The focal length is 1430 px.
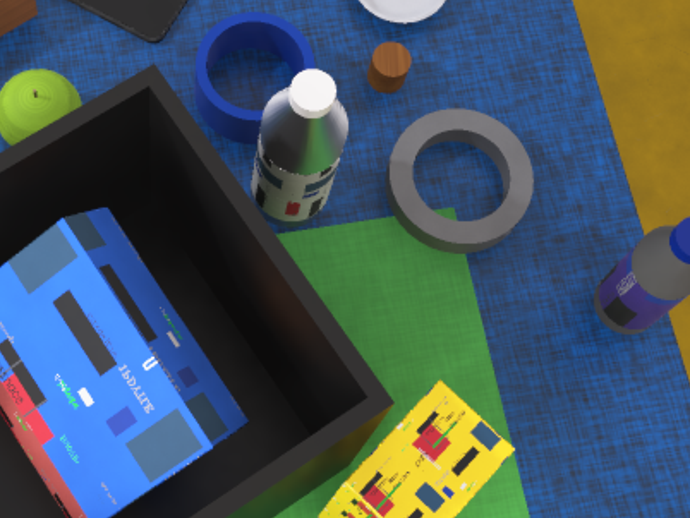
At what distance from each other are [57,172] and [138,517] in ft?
0.87

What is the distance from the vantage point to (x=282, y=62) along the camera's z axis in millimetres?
1151

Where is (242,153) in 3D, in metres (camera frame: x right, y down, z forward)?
(-0.080, -0.083, 1.123)

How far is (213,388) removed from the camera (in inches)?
34.88

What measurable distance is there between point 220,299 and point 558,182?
0.29 metres

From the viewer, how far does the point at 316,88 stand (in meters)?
0.94

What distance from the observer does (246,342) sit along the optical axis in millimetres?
1074

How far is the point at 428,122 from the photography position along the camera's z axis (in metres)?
1.12

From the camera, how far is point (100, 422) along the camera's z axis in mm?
865

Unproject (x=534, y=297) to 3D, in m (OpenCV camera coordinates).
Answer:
(0.145, 0.029, 1.116)

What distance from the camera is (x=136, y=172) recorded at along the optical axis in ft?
3.34

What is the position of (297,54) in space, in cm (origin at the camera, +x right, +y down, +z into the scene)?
(-3.7, -16.0, 111.6)

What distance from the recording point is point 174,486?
3.397 feet

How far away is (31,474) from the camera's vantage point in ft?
3.36
